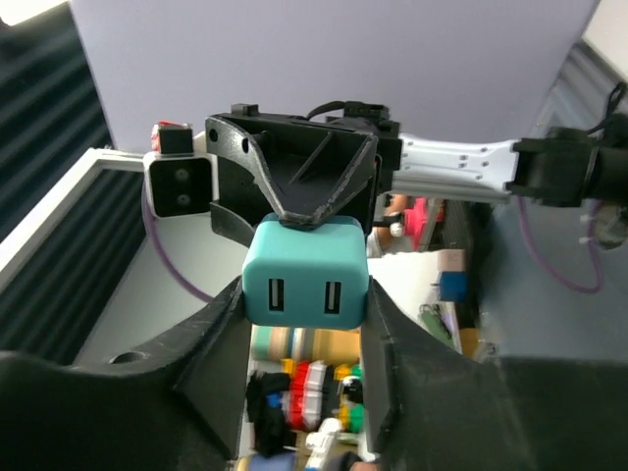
i wonder if the teal USB charger plug is wider than 2 cm
Yes

What's the range from the camera to the teal USB charger plug?
~11.7 cm

